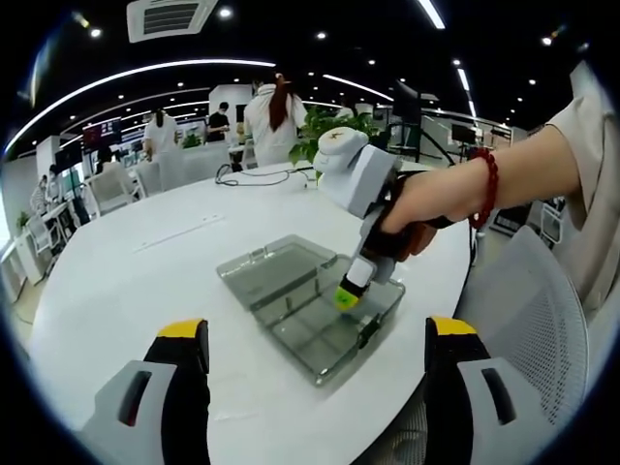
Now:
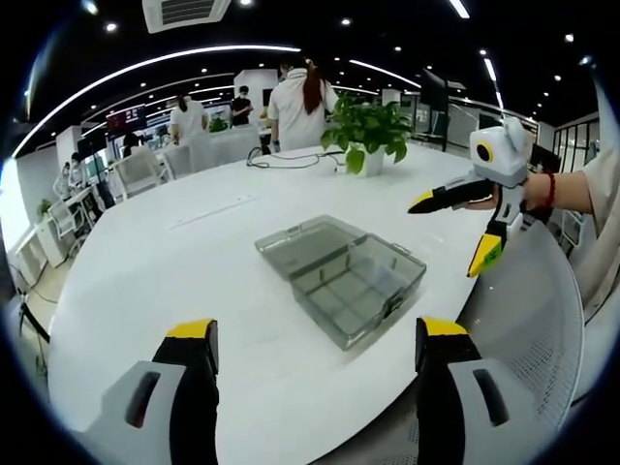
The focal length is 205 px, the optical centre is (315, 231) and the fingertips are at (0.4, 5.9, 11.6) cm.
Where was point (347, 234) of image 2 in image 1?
[316, 256]
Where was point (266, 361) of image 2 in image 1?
[232, 400]
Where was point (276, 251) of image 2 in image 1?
[239, 277]
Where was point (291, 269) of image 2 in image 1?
[254, 298]
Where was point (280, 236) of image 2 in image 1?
[244, 260]
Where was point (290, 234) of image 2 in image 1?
[254, 258]
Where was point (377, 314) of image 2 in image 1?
[352, 344]
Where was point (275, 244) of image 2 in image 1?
[238, 269]
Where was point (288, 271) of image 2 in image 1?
[251, 301]
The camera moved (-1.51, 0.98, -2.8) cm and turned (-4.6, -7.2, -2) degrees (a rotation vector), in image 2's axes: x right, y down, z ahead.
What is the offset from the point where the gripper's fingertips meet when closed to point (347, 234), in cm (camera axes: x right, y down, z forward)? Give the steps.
Same point in image 1: (316, 256)
Lens distortion: small
With the camera's turn undone = (316, 256) rotated by (4.6, 7.2, 2) degrees = (341, 240)
Disparity in x = 341 - 347 = -6 px, too small to triangulate
Depth ≈ 36.2 cm
Right of the camera = (x - centre x) × depth / focal length = (347 - 315) × 36.2 / 205 = 5.7 cm
Down from the camera = (y - centre y) × depth / focal length = (234 - 231) × 36.2 / 205 = 0.5 cm
Offset = (right, down, depth) - fingertips = (5.7, 0.5, 36.2) - (0.4, 5.9, 11.6) = (5.3, -5.4, 24.6) cm
Would closing now pinch that exact spot? no
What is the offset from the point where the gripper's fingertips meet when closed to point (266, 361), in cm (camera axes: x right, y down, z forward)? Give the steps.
Same point in image 1: (232, 400)
Lens distortion: too large to triangulate
Depth ≈ 19.6 cm
Right of the camera ≈ -5.5 cm
Down from the camera ≈ 14.9 cm
Offset = (right, down, depth) - fingertips = (-5.5, 14.9, 19.6) - (0.4, 5.9, 11.6) = (-5.9, 9.0, 8.0) cm
Would closing now pinch that exact spot? no
